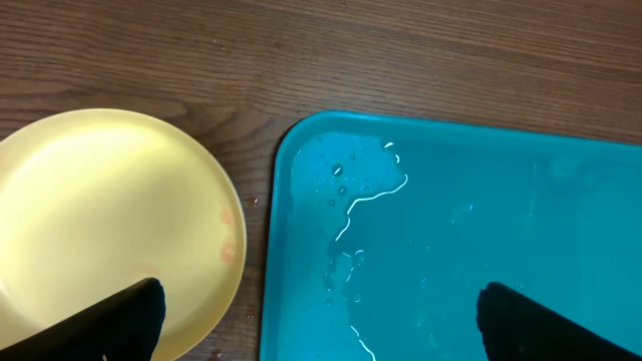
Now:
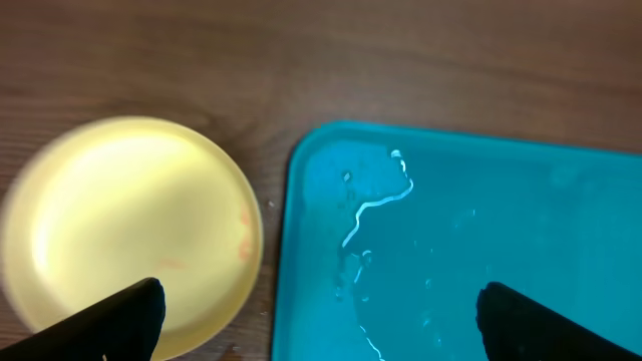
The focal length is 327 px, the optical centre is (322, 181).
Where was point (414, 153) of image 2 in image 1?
[409, 145]
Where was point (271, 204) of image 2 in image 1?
[256, 201]
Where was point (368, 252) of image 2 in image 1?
[361, 251]
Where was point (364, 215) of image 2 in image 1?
[356, 210]
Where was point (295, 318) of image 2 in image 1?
[283, 322]
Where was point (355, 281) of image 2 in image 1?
[347, 281]
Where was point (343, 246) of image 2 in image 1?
[333, 244]
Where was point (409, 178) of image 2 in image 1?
[404, 172]
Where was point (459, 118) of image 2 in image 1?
[457, 107]
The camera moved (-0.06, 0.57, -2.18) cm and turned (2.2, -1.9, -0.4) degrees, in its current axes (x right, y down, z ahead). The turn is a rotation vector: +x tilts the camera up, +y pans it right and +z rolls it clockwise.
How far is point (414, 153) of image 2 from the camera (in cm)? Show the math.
Same point in image 1: (409, 145)
Lens distortion: small
Without the rotation = (409, 145) rotated by (-2.2, 1.9, 0.4) degrees = (421, 158)
Parallax in x = 421 - 414 = 7 px, too small to triangulate
Depth by eye: about 30.5 cm
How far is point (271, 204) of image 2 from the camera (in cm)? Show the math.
Same point in image 1: (256, 201)
Lens distortion: small
Without the rotation = (256, 201) rotated by (-2.2, 1.9, 0.4) degrees = (267, 213)
Parallax in y = 213 - 204 = 9 px, too small to triangulate
Depth by eye: about 28.7 cm
